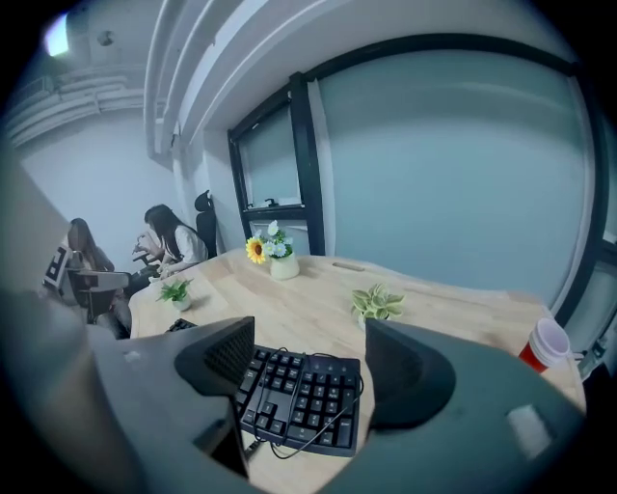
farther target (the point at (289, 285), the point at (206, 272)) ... The point at (206, 272).
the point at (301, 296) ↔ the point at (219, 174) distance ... 142.2 cm.
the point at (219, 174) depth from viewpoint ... 118.0 cm.
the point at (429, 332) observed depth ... 5.3 cm.
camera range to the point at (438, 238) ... 57.4 cm.
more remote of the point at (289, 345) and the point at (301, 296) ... The point at (301, 296).
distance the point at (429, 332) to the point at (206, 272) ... 75.6 cm.
